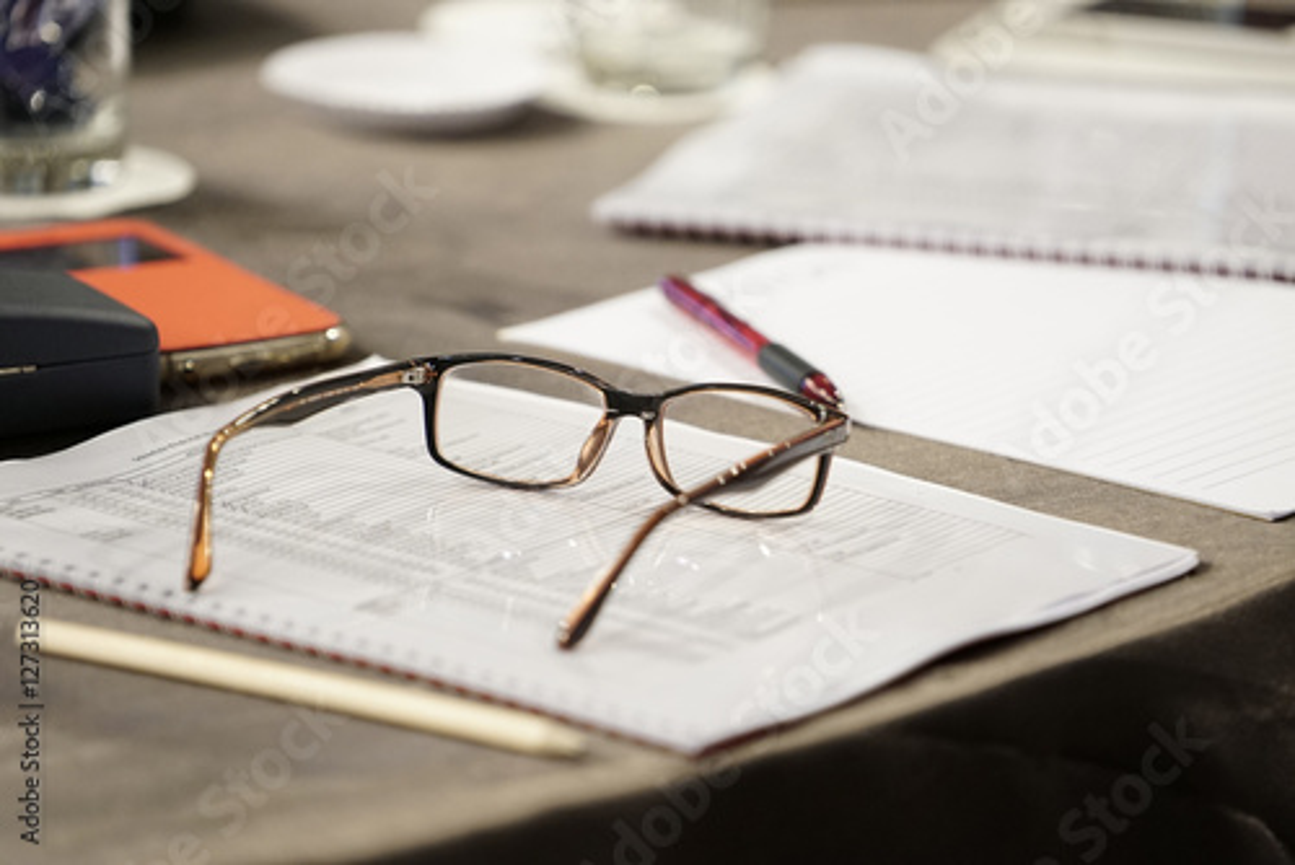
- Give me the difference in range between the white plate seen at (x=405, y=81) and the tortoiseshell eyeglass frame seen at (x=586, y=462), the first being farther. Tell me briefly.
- The white plate seen at (x=405, y=81) sits 52.3 cm further back.
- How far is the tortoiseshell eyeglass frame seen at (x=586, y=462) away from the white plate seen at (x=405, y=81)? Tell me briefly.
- Somewhere around 56.3 cm.
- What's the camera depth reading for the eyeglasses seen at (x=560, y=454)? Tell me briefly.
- Roughly 84.0 cm from the viewpoint.
